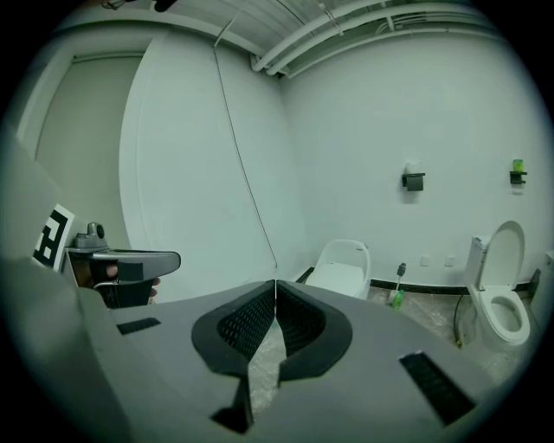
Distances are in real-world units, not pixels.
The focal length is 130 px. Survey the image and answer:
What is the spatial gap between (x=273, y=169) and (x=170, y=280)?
1190 millimetres

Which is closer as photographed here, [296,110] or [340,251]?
[340,251]

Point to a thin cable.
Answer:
(246, 174)

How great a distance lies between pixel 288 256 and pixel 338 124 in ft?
4.764

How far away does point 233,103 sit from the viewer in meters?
0.869

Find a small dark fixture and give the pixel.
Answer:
(413,180)

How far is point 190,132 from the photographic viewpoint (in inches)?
26.10

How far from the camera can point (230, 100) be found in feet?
2.782

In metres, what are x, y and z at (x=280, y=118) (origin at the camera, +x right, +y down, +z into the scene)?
(0.029, -1.168, 1.306)

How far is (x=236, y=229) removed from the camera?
0.919m

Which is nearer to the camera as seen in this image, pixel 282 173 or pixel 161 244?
pixel 161 244

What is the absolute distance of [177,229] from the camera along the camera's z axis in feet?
2.101

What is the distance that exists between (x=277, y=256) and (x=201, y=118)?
50.69 inches

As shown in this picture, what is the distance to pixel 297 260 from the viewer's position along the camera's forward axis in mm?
1453

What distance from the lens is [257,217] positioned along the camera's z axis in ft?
3.473

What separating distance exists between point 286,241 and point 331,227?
0.526 m

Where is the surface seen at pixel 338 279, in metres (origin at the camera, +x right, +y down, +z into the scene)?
(0.430, 0.440, 0.833)

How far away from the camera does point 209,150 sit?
76.8 centimetres

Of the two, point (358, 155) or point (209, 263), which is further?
point (358, 155)
